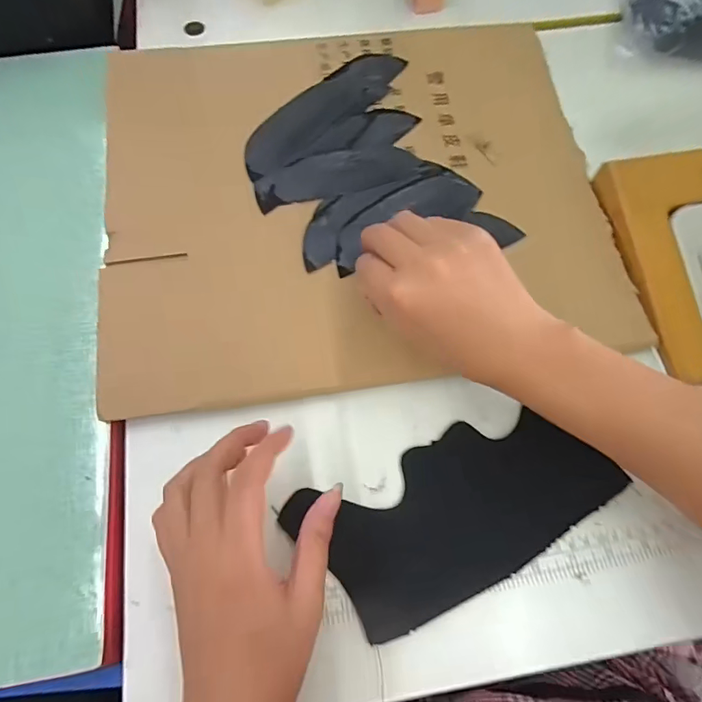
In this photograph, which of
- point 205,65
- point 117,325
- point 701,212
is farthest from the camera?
point 205,65

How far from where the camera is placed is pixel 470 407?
0.327 meters

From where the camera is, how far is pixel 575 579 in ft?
0.958

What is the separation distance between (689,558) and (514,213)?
10.81 inches

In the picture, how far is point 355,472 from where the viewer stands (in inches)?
12.29

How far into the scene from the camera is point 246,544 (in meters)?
0.219

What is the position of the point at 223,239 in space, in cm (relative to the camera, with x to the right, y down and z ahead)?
(-10.1, -8.8, 35.7)

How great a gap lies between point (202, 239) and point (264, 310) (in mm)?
77

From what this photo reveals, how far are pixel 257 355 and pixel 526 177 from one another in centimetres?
27.4

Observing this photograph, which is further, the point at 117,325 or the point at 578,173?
the point at 578,173

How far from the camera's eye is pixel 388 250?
273 millimetres

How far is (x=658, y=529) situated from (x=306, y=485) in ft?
0.777

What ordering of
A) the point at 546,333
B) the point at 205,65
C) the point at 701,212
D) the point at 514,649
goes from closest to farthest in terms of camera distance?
1. the point at 546,333
2. the point at 514,649
3. the point at 701,212
4. the point at 205,65

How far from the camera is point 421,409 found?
12.91 inches

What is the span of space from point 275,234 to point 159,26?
275mm

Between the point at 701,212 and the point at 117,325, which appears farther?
the point at 701,212

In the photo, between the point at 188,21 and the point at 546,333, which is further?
the point at 188,21

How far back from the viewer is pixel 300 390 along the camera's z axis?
32.9 centimetres

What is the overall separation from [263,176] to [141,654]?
13.89 inches

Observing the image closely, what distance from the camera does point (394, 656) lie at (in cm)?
27.1

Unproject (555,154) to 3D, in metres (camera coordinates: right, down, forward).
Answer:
(0.180, -0.173, 0.398)

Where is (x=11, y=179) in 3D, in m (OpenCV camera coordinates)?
(-0.310, -0.156, 0.413)

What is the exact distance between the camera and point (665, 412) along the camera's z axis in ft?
0.783
